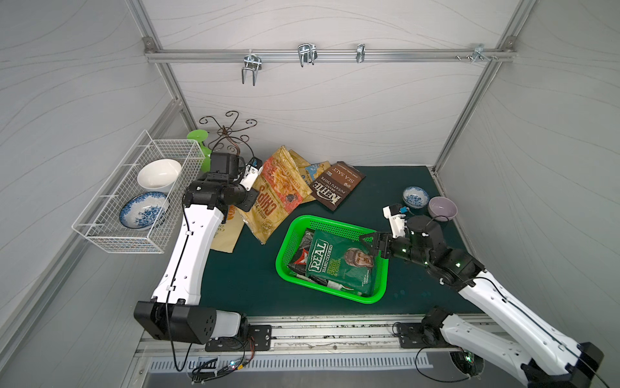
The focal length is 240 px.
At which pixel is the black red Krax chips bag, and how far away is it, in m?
(299, 265), 0.871 m
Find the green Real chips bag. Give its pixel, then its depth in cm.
(346, 261), 87.3 cm
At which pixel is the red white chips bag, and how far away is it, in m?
(226, 233), 0.984 m
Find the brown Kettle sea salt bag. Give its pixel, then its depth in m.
(333, 185), 1.139 m
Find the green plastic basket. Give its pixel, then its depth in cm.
(346, 259), 88.0 cm
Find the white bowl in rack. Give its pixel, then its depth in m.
(159, 175), 0.725 m
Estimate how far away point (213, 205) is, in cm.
47.0
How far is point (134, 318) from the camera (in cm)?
38.3
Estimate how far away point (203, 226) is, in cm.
45.1
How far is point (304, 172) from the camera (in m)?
1.205
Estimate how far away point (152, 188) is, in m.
0.657
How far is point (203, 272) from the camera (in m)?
0.447
